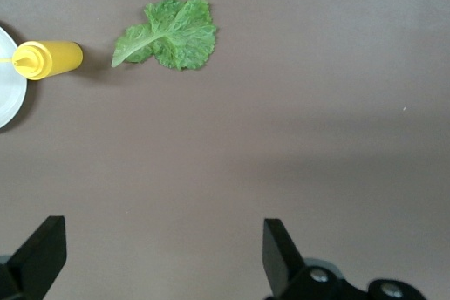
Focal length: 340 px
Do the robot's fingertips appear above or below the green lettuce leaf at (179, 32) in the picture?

The robot's fingertips appear below the green lettuce leaf at (179, 32) in the picture.

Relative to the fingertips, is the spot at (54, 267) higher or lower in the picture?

In the picture, the spot at (54, 267) appears lower than the fingertips.

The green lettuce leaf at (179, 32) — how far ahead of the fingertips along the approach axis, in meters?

Around 0.377 m to go.

